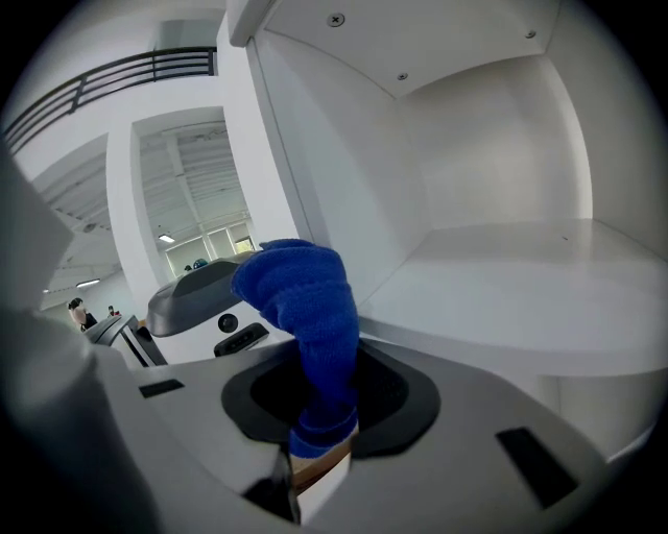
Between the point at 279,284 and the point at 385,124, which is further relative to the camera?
the point at 385,124

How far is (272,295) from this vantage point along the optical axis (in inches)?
3.38

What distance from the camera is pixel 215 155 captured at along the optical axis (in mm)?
1677

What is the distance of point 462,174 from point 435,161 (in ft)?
0.150

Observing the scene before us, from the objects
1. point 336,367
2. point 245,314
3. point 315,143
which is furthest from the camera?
point 245,314

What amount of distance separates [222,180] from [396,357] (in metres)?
3.566

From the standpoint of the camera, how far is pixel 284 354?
7.8cm

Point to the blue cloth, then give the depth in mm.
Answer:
(307,312), 80 mm

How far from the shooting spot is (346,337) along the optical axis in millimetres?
84

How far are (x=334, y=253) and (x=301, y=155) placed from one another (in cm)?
7.9

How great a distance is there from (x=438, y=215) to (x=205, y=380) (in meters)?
0.308

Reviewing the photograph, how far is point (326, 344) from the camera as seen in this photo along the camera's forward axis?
0.080 m

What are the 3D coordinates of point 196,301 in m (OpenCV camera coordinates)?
(-0.343, 0.098, 0.318)

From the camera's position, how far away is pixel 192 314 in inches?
12.01

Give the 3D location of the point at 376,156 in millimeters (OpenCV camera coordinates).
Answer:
(43, -107, 138)

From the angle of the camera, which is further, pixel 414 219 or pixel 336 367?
pixel 414 219

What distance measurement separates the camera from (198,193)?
93.92 inches

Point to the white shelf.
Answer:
(522, 276)

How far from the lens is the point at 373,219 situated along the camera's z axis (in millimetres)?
133
